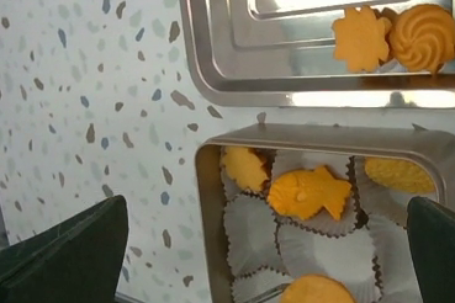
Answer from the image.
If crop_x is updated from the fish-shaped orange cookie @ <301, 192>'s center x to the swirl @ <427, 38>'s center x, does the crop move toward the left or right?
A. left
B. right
B
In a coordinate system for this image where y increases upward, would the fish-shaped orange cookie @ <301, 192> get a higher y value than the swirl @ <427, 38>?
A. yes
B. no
B
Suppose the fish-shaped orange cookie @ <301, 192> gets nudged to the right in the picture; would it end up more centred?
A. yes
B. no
B
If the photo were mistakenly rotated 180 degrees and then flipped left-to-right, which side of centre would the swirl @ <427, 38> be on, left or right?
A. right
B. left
A
